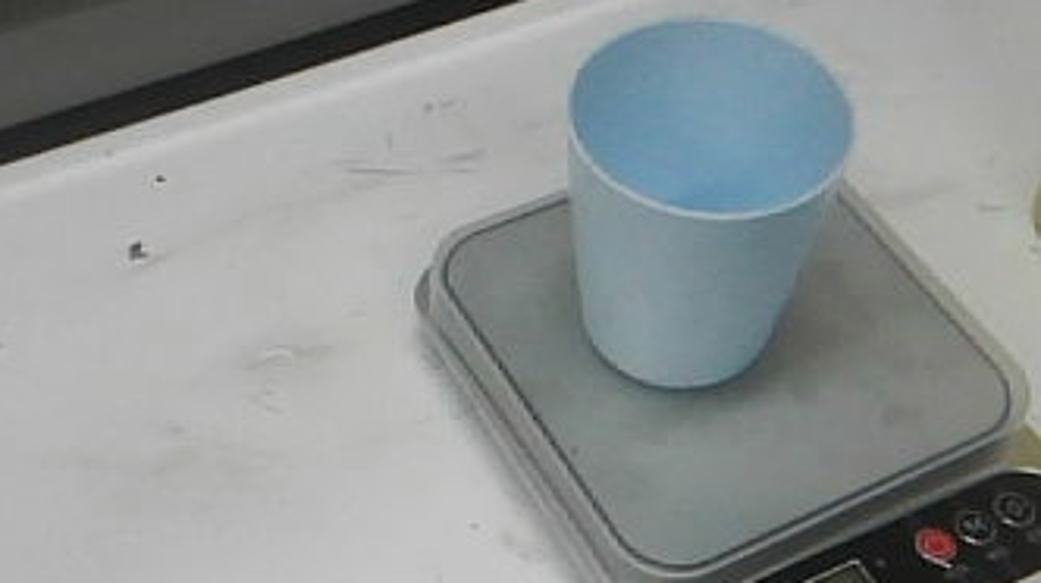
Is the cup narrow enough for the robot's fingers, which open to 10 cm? yes
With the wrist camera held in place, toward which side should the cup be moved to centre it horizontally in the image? left
